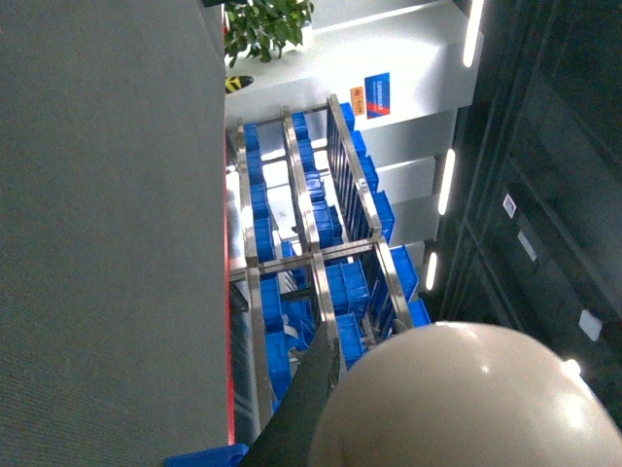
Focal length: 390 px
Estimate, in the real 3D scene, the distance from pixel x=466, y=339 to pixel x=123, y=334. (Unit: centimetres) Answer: 37.2
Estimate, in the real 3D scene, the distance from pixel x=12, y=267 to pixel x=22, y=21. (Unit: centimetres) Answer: 21.2
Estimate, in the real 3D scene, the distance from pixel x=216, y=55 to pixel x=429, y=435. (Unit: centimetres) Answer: 128.8
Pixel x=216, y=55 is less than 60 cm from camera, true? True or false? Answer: False.
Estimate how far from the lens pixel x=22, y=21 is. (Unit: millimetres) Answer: 318
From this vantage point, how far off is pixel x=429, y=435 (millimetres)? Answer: 64
